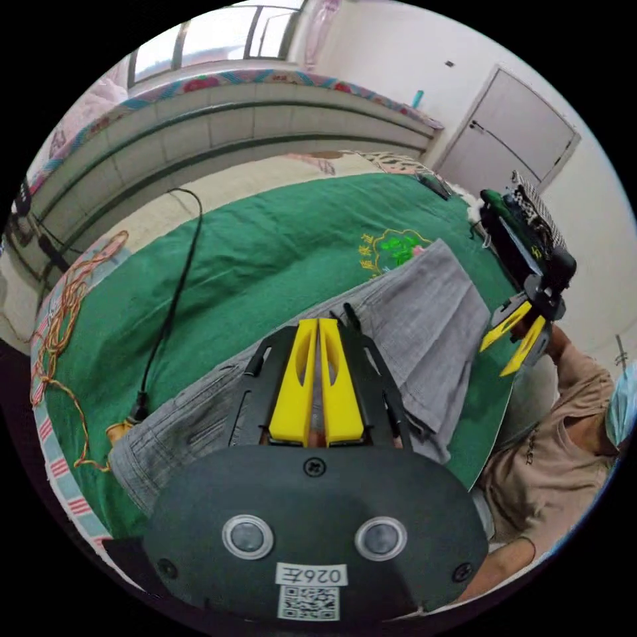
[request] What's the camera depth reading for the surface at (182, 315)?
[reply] Approximately 232 mm.
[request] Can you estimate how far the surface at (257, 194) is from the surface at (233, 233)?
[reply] Approximately 132 mm.
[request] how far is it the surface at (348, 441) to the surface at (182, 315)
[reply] Approximately 281 mm.
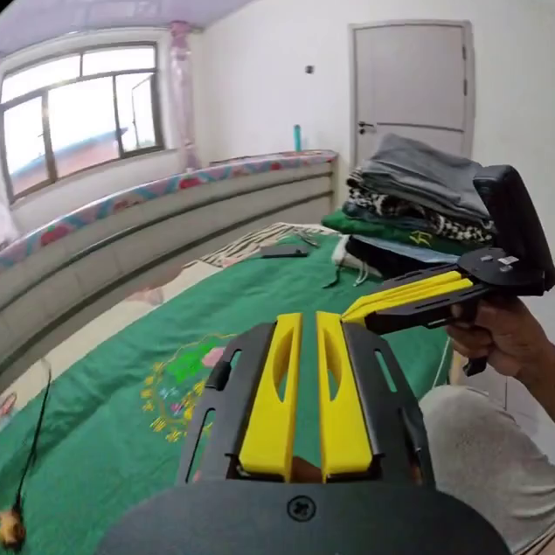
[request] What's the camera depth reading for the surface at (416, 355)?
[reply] Approximately 448 mm.
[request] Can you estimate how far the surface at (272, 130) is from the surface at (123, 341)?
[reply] Approximately 3086 mm.
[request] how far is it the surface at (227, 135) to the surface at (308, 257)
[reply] Approximately 3278 mm.
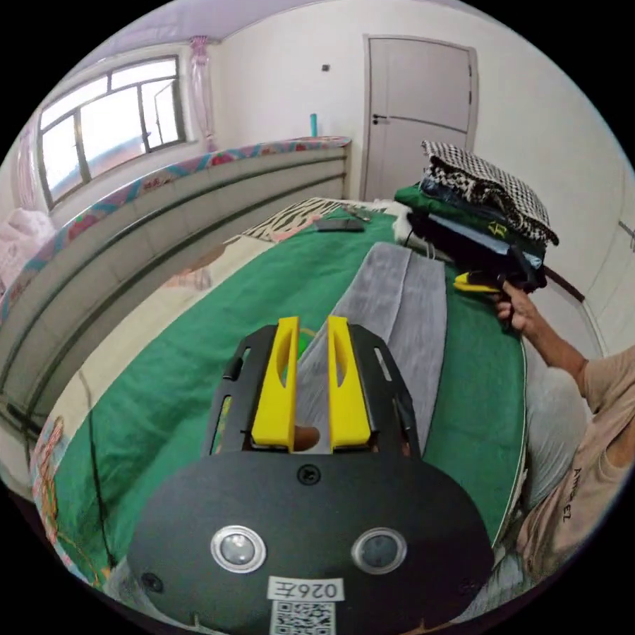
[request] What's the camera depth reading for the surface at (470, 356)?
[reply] Approximately 331 mm.
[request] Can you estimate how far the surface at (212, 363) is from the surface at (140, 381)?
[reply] Approximately 166 mm.
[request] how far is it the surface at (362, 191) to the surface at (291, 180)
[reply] Approximately 1107 mm.
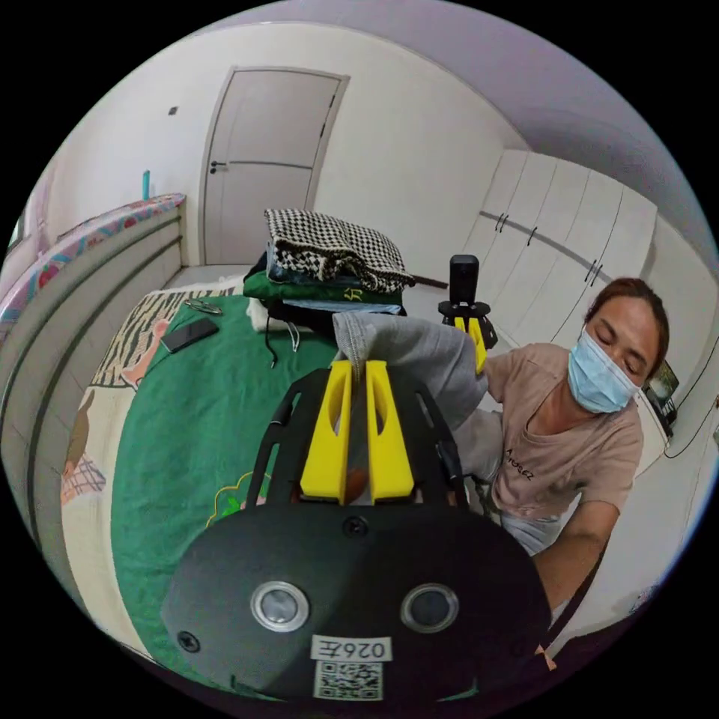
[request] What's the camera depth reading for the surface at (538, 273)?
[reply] Approximately 1808 mm.
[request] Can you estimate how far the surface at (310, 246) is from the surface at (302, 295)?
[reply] Approximately 135 mm.
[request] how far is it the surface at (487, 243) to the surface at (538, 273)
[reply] Approximately 958 mm.
